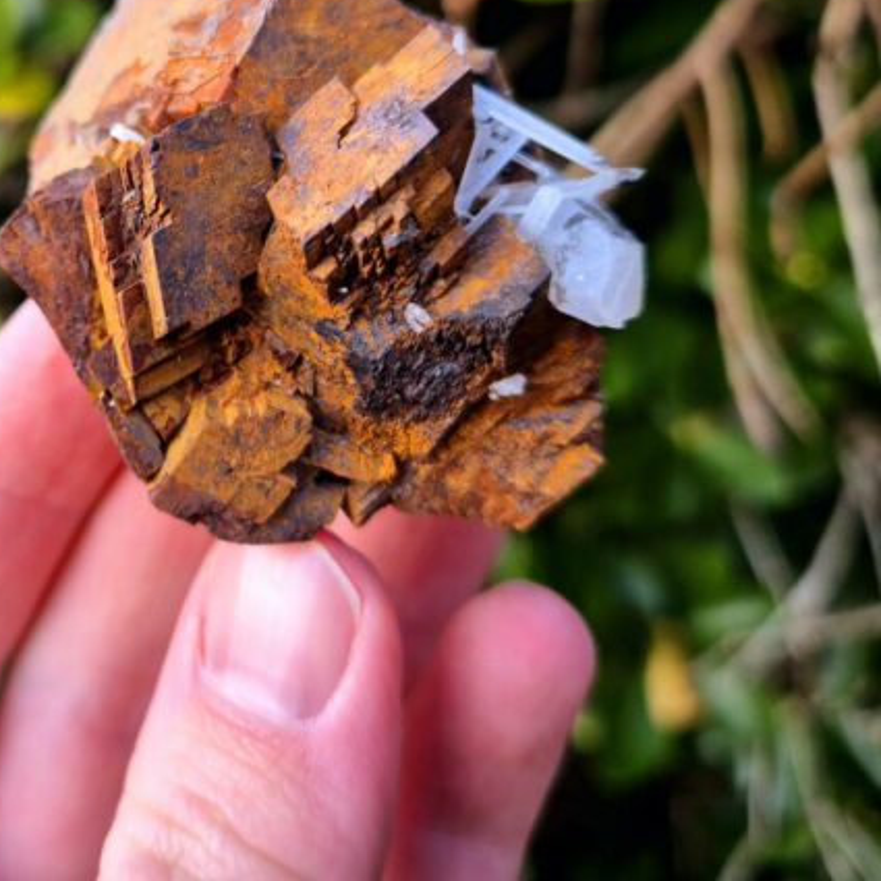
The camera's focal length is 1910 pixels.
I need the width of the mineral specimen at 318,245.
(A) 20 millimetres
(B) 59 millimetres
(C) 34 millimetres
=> (B) 59 millimetres
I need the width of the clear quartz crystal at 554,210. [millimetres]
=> 16 millimetres
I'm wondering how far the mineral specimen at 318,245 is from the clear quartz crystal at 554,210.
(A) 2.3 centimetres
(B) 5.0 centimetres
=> (A) 2.3 centimetres
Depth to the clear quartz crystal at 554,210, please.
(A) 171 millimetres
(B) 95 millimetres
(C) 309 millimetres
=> (A) 171 millimetres
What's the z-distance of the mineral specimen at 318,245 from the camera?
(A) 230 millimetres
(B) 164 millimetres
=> (B) 164 millimetres
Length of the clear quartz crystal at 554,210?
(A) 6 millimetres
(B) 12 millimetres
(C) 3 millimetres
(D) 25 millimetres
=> (D) 25 millimetres
